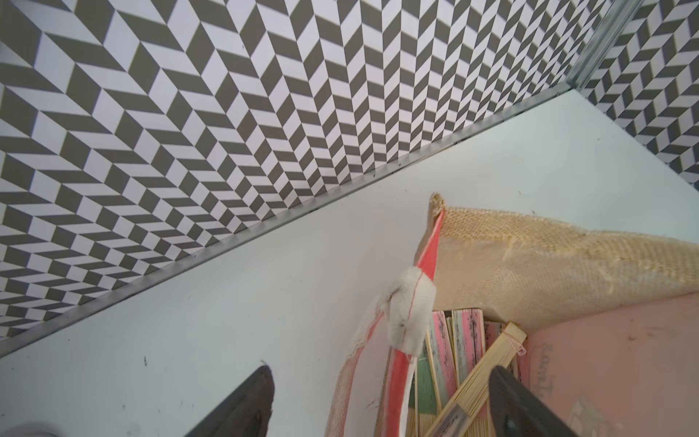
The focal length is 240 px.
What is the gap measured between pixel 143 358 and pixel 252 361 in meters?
0.160

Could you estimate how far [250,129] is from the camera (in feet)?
0.958

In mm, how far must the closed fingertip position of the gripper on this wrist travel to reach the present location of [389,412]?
40

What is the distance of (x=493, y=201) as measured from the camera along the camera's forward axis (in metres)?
0.421

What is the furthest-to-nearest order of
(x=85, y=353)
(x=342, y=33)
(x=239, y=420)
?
(x=85, y=353) → (x=342, y=33) → (x=239, y=420)

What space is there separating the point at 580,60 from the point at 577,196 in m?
0.284

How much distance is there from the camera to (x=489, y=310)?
28.7cm

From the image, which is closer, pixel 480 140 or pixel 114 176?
pixel 114 176

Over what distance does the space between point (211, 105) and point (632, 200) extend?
24.51 inches

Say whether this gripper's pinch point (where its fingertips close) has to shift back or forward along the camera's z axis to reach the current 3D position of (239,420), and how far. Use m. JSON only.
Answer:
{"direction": "back", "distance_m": 0.026}

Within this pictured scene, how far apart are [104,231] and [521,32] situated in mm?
635

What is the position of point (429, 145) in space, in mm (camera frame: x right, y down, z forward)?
(120, -161, 475)

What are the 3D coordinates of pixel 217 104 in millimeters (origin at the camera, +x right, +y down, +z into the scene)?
(-159, -127, 256)

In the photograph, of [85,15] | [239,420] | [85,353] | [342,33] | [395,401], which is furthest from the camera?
[85,353]

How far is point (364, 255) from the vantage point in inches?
15.61

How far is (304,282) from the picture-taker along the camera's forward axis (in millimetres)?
383

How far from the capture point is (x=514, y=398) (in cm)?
6.8

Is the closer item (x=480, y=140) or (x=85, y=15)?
(x=85, y=15)

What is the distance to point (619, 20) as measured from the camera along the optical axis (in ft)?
1.440

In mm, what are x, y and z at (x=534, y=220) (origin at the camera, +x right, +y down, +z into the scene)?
(104, -8, 152)

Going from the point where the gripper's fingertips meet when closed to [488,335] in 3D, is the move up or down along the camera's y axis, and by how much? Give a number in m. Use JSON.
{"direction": "down", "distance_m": 0.068}

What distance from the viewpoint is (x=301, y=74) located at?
271 millimetres

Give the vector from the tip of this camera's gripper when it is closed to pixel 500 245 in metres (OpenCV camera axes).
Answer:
(0.092, -0.043, 0.076)

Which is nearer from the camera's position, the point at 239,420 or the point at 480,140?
the point at 239,420

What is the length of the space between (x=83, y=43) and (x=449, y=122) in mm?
456

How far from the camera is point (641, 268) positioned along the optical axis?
152 millimetres

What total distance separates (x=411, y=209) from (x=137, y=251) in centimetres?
42.2
